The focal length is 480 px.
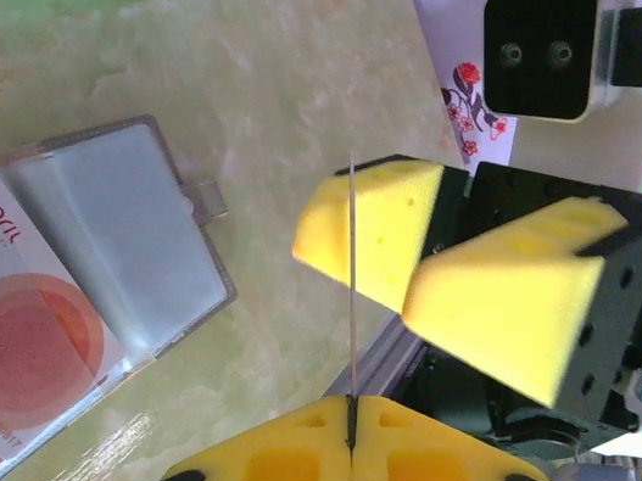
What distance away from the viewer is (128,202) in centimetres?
21.7

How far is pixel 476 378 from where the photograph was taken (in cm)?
36.0

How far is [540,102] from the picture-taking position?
0.154m

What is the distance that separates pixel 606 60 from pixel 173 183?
188 mm

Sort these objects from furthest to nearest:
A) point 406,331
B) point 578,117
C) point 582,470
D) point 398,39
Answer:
point 582,470
point 398,39
point 406,331
point 578,117

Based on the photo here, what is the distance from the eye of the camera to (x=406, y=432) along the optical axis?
0.239 ft

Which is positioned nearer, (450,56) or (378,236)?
(378,236)

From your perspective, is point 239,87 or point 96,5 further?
point 239,87

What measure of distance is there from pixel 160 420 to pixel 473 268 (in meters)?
0.178

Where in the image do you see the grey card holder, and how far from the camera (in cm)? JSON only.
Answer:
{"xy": [140, 225], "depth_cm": 22.0}

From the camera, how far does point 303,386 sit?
0.981 ft

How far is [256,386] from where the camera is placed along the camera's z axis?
26.9cm

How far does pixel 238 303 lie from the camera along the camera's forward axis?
0.270 meters

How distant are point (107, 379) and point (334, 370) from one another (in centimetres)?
16.2

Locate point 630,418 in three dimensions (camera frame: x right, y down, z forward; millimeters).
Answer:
(198, 114, 293)

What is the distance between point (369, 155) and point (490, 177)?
0.241 meters

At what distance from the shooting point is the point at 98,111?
0.224 metres

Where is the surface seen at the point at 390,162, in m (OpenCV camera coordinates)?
(0.026, -0.029, 0.177)
